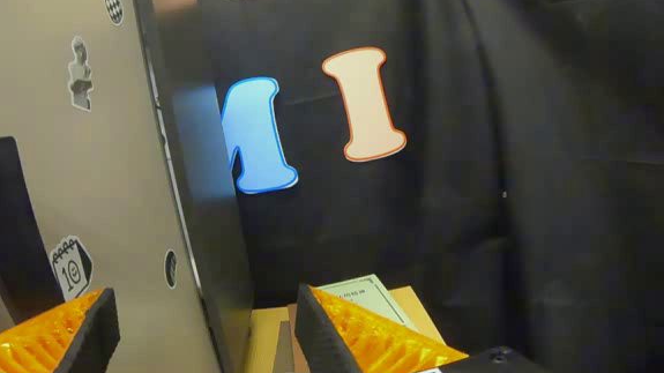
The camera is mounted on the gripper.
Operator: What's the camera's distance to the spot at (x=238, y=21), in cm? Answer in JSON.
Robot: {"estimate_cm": 79.0}
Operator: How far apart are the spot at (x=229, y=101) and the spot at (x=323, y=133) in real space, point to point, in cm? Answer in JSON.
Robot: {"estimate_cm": 24.8}
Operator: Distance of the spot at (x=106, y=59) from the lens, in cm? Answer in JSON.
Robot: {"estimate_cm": 24.5}
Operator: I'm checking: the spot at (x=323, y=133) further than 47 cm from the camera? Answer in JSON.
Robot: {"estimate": true}
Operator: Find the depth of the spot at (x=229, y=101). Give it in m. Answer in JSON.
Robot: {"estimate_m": 0.807}
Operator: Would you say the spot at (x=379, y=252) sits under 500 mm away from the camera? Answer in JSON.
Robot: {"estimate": false}
